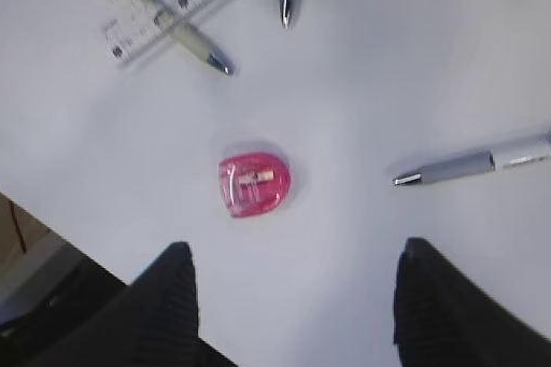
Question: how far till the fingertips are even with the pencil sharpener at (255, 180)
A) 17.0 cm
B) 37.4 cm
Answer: A)

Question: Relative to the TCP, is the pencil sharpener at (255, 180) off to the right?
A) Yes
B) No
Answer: B)

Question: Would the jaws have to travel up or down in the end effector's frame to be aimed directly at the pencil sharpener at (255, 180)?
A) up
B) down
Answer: B)

